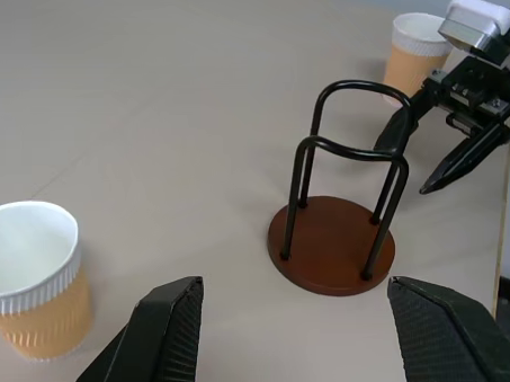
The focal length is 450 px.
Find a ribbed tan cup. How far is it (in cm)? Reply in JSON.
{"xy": [43, 332], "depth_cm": 27.4}
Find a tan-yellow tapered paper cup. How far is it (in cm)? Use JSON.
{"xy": [11, 259], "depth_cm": 28.5}
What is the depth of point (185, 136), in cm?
46.7
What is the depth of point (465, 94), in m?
0.35
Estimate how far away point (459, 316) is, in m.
0.07
